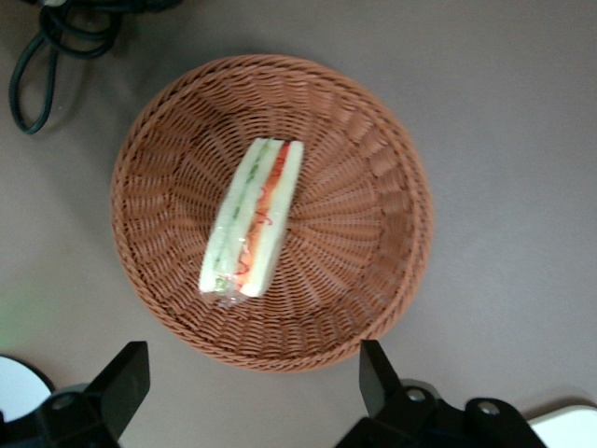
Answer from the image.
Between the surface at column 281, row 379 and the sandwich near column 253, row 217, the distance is 23.6 centimetres.
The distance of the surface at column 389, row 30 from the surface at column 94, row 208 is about 35.7 centimetres.
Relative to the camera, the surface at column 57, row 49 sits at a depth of 35.3 centimetres.
